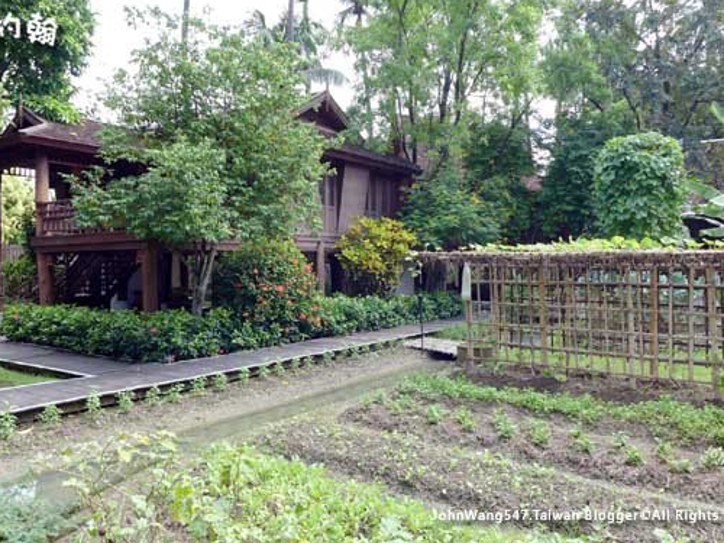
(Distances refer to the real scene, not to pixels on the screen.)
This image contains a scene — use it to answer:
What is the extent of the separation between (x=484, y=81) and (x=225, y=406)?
15.3 m

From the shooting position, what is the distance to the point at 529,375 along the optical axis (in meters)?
9.33

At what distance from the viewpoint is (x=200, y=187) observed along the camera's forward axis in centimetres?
989

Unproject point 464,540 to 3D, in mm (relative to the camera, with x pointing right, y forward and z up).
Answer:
(642, 3747, -1692)

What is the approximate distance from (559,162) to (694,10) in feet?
19.4

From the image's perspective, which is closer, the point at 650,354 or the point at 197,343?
the point at 650,354

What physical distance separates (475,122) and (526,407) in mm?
15177

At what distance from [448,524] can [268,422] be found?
13.4ft

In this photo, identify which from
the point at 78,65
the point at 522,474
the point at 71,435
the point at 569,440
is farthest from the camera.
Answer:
the point at 78,65

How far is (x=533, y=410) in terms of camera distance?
743 cm

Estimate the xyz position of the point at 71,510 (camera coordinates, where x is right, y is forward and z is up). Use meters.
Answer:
(-2.21, 4.60, -1.82)

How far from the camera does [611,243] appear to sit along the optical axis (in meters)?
8.70

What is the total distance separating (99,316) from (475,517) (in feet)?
31.1

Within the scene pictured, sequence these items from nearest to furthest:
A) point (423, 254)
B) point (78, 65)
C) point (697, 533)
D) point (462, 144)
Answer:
point (697, 533)
point (423, 254)
point (78, 65)
point (462, 144)

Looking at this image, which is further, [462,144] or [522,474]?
[462,144]

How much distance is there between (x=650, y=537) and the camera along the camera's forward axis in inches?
160

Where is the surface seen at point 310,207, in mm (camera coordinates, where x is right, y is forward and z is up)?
(-1061, 12384, 1316)

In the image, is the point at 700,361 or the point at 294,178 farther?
the point at 294,178

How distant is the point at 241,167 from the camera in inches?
441

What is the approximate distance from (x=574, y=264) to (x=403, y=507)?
18.4 feet

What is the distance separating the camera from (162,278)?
1705 centimetres

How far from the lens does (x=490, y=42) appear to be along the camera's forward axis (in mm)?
18969

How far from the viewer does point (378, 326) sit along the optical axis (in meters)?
16.0
